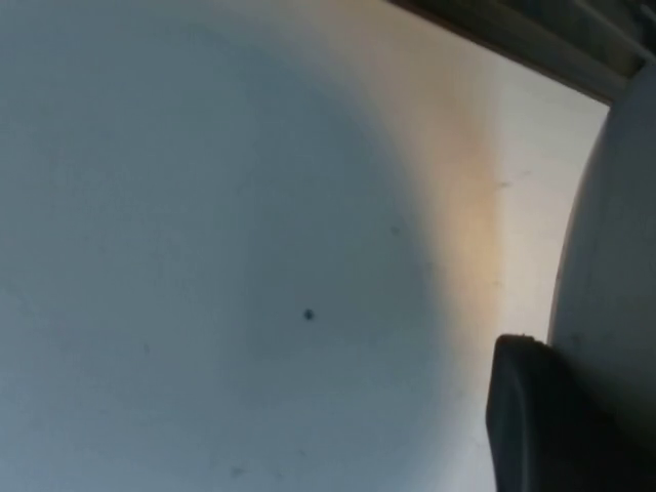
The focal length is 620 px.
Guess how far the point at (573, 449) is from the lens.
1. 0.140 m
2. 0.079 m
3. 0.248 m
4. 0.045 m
2
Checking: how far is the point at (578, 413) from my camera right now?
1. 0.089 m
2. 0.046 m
1
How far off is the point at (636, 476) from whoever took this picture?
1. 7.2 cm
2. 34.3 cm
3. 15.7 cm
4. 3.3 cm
1
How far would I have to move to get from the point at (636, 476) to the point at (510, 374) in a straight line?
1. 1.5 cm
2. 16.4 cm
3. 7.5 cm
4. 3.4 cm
4
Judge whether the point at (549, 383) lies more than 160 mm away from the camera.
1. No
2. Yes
1
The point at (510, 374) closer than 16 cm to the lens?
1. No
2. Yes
2
